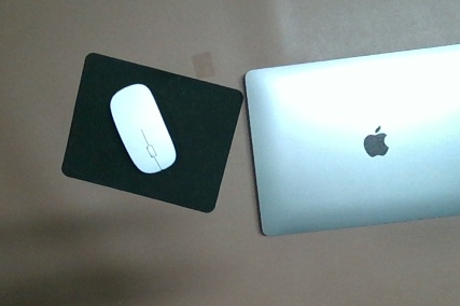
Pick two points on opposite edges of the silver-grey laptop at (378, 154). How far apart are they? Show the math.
Real size: about 20.8 cm
Edge pixels: (367, 56), (387, 221)
Size in the image = sqrt((387 - 367)^2 + (221 - 56)^2) = 166 px
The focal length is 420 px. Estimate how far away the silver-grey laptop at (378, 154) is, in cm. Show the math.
Depth = focal length * real size / size in the image = 420 * 20.8 / 166 = 52.6 cm
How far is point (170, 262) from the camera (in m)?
0.556
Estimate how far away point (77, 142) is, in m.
0.538
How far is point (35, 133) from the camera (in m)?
0.539
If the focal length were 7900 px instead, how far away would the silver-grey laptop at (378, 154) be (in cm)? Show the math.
Depth = focal length * real size / size in the image = 7900 * 20.8 / 166 = 989.9 cm
